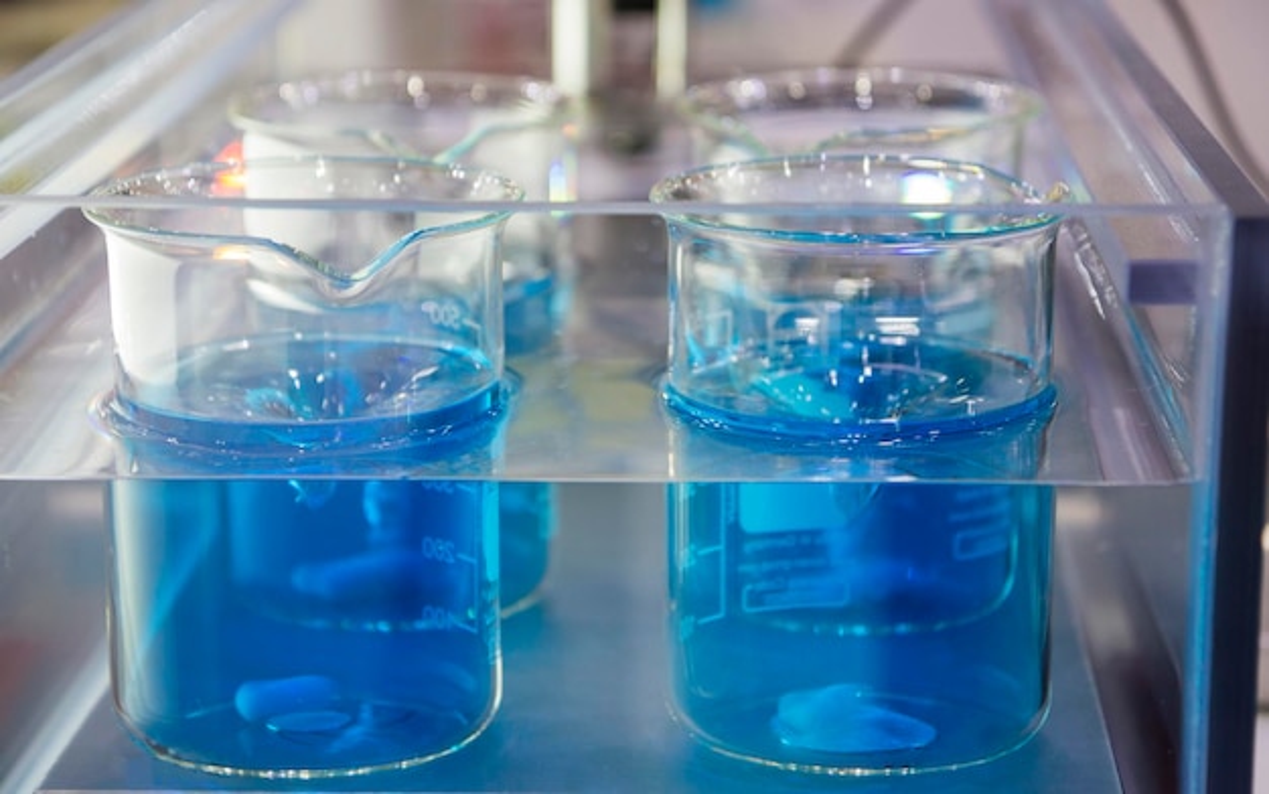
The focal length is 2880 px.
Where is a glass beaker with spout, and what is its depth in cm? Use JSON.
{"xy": [307, 462], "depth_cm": 59.1}
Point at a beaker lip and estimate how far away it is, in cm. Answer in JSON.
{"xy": [290, 195], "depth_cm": 67.6}
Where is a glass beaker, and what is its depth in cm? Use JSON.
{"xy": [854, 416], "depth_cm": 60.8}
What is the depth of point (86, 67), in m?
0.738
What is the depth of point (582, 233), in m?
0.780
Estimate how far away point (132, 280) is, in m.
0.603
